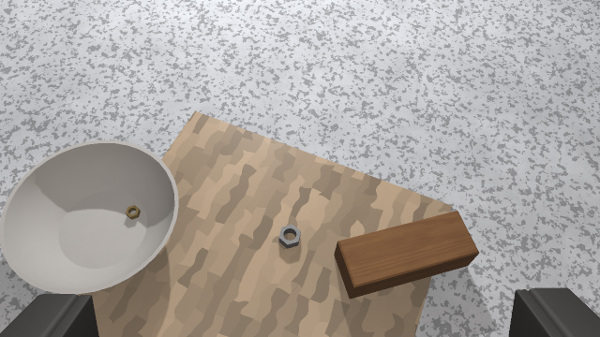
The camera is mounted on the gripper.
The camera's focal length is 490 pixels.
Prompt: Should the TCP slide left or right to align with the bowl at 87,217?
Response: Left.

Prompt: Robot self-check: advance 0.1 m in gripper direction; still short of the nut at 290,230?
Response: Yes.

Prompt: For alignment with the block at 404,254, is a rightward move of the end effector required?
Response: Yes.

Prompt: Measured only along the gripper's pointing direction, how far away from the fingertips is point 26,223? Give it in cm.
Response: 26.0 cm.

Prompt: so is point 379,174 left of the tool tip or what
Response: No.

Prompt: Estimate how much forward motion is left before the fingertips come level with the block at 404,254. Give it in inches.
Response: 9.5 in.

